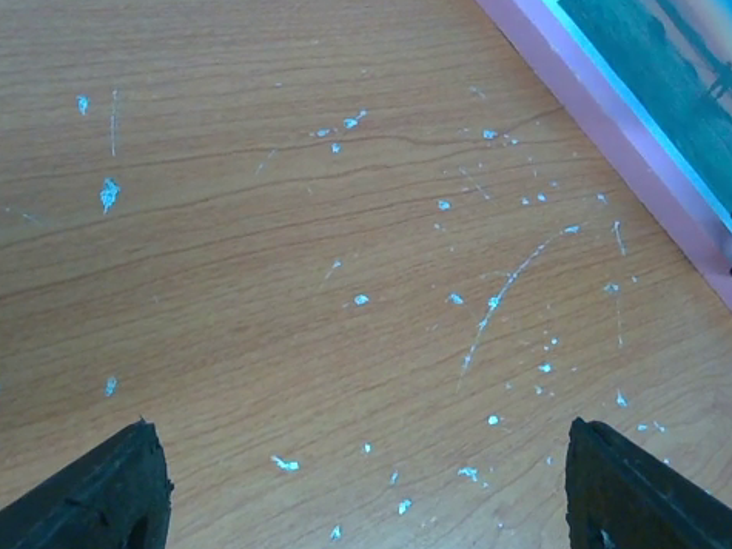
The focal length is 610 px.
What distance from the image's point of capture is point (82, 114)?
0.227 metres

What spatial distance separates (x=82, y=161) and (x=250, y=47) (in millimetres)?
93

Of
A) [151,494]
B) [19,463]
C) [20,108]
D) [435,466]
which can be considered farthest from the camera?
[435,466]

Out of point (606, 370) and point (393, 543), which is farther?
point (606, 370)

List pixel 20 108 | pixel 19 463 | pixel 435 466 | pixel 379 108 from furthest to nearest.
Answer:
pixel 379 108 → pixel 435 466 → pixel 20 108 → pixel 19 463

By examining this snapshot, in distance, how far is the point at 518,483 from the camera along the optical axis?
26.8cm

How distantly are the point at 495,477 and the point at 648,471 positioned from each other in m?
0.200

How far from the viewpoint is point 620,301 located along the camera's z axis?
326 millimetres

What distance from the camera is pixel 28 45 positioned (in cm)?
22.5

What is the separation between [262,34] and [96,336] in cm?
15.4

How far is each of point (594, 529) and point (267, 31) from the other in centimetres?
25.2

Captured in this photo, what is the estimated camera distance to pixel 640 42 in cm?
38.1

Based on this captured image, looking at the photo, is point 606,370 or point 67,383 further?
point 606,370

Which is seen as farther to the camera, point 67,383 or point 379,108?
point 379,108

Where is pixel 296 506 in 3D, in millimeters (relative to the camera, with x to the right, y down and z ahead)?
(-25, 84, 224)

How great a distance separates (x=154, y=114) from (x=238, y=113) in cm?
3.5

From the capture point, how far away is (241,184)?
0.813 ft

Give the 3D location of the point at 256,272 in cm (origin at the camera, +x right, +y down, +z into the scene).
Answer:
(-4.4, -0.1, 24.1)

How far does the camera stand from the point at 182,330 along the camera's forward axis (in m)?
0.222

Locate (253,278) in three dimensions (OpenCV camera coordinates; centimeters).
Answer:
(-4.5, 0.1, 24.0)

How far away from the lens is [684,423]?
32.2 cm

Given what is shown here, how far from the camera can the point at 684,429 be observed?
321mm

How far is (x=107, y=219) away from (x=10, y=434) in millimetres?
79
